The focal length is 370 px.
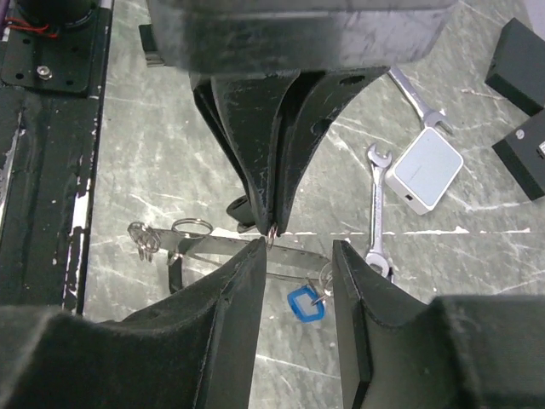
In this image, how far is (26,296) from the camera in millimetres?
323

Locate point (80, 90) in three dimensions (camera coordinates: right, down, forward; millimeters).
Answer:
(-187, -112, 383)

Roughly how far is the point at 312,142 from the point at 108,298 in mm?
271

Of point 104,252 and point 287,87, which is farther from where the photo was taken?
point 104,252

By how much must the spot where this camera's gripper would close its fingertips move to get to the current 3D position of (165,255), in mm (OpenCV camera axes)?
(-110, 30, 211)

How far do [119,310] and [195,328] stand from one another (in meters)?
0.304

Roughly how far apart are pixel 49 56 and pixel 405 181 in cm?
39.8

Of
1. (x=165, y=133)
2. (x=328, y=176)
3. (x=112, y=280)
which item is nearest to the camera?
(x=112, y=280)

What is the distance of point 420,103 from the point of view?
1.645 ft

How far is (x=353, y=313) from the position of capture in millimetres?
78

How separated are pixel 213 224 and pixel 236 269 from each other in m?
0.274

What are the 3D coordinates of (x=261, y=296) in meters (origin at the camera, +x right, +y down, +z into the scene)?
(-0.004, 0.033, 0.133)

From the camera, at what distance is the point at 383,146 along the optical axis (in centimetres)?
46.6

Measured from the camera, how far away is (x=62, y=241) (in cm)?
34.3

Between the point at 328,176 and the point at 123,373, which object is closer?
the point at 123,373

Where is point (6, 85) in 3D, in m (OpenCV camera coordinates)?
(-0.247, -0.111, 0.371)

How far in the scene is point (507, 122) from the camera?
0.543 meters

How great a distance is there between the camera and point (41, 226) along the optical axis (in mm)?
342

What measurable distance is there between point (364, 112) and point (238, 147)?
0.378 meters

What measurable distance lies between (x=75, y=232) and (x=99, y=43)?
0.206m

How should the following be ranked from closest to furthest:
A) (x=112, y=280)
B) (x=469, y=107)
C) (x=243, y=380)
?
1. (x=243, y=380)
2. (x=112, y=280)
3. (x=469, y=107)

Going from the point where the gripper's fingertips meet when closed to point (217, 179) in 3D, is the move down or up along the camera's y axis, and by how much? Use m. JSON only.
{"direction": "up", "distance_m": 0.044}

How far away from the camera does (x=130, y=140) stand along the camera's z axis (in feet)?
1.274

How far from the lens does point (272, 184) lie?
6.33 inches

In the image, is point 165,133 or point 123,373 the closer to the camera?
point 123,373

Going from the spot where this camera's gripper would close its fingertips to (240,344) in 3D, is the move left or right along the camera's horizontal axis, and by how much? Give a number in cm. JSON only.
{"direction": "left", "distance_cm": 2.0}

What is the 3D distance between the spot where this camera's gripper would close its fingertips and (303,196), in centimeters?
26.8
